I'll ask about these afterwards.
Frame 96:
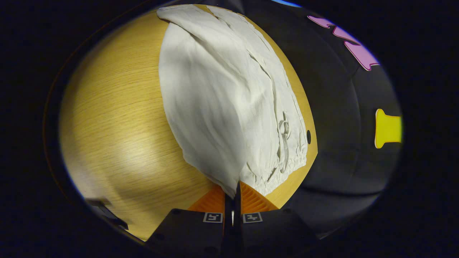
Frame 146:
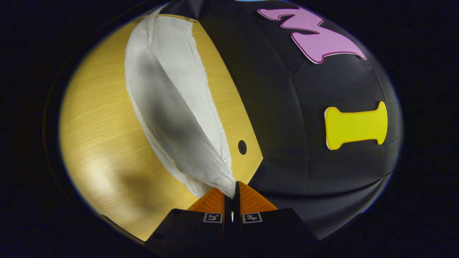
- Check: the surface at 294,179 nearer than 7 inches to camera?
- no
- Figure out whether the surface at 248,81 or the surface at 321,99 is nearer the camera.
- the surface at 321,99
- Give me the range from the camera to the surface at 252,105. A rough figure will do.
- approximately 16 inches
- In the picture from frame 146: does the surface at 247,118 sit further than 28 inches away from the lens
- no
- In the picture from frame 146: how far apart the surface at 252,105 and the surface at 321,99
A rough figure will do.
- approximately 10 inches
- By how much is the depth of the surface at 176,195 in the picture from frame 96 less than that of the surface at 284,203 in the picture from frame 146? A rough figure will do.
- 11 inches
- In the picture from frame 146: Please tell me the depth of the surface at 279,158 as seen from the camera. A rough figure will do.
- approximately 17 inches
